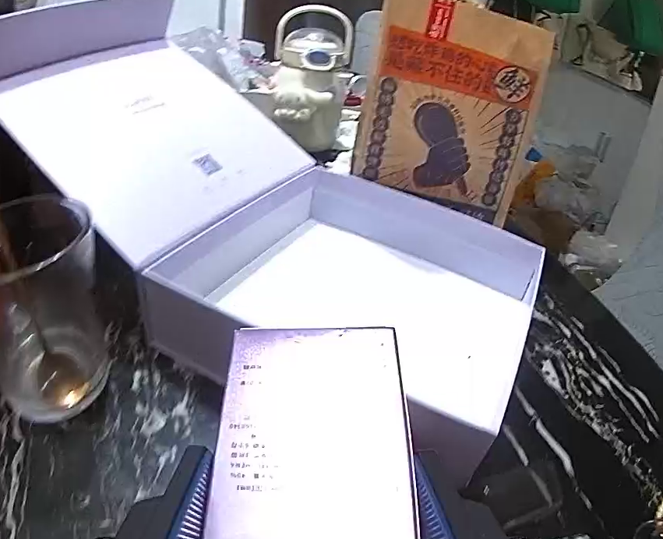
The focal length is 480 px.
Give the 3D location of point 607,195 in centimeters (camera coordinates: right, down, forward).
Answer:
(130.9, -39.2, 199.9)

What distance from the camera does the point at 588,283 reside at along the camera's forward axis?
1.514 metres

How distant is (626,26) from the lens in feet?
5.995

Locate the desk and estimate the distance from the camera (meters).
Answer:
(169, 431), 0.247 meters

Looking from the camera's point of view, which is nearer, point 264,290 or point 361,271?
point 264,290

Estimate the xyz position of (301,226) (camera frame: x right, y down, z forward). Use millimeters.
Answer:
(-28, -41, 451)

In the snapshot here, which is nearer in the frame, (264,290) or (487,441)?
(487,441)

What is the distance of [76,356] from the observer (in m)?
0.227

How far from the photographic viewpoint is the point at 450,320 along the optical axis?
36.2 cm

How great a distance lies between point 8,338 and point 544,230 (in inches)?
76.25

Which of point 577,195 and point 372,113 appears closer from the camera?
point 372,113

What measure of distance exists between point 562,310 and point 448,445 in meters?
0.247

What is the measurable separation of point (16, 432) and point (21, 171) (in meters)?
0.230

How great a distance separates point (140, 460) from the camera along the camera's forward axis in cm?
22.8

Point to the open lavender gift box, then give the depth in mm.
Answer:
[348, 307], 357 mm

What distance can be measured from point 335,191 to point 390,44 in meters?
0.146

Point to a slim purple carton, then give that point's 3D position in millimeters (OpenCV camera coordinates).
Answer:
(313, 478), at (-4, 49, 104)

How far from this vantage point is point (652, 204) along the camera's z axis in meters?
1.471

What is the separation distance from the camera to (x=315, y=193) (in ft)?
1.478

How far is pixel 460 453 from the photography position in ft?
0.728
